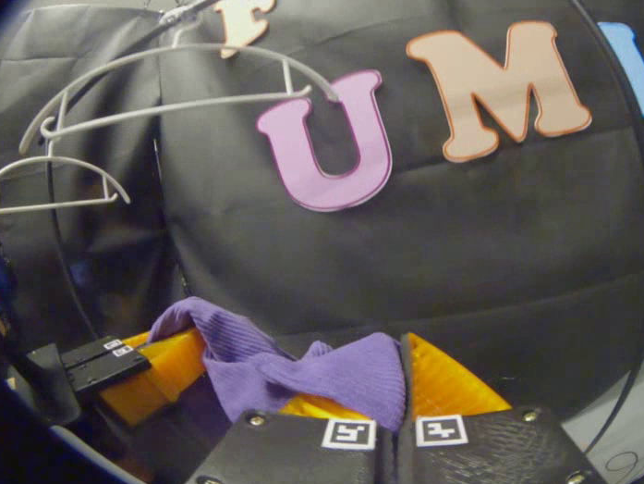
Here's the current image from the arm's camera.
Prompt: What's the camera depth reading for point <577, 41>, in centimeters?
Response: 30.0 cm

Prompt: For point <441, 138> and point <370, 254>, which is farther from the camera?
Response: point <370, 254>

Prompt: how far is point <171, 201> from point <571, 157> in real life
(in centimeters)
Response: 96.6 cm

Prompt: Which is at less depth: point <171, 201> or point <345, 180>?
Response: point <345, 180>

